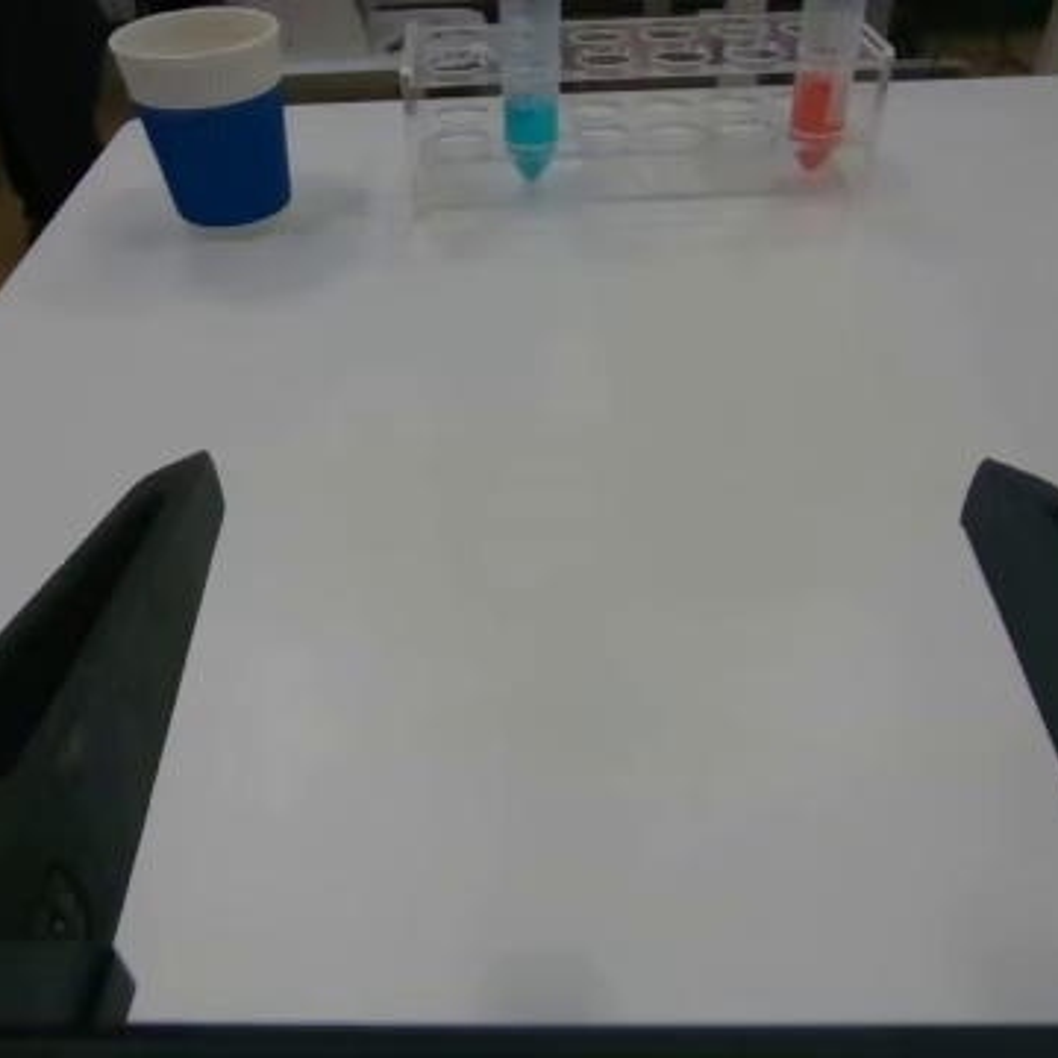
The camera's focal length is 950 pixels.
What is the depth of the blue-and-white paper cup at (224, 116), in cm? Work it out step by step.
True span: about 6.5 cm
Edge pixels: (142, 123), (283, 112)
Span in pixels = sqrt((283 - 142)^2 + (123 - 112)^2) = 141 px
Depth = focal length * true span / span in pixels = 950 * 6.5 / 141 = 43.8 cm
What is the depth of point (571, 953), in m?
0.22
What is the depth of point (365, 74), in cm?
193.8
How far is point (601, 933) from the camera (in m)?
0.23
